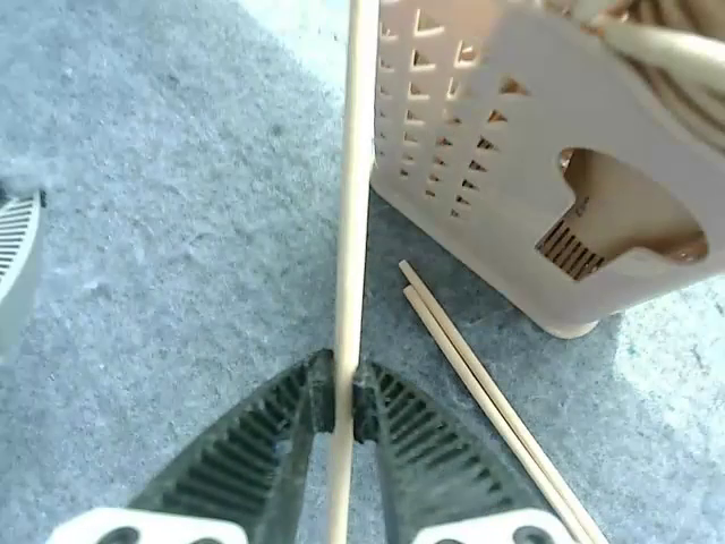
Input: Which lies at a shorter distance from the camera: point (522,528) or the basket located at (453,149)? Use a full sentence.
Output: The nearer to the camera, of point (522,528) and the basket located at (453,149), is point (522,528).
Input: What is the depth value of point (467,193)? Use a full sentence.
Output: Point (467,193) lies at roughly 210 millimetres from the camera.
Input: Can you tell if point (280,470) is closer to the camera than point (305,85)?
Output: yes
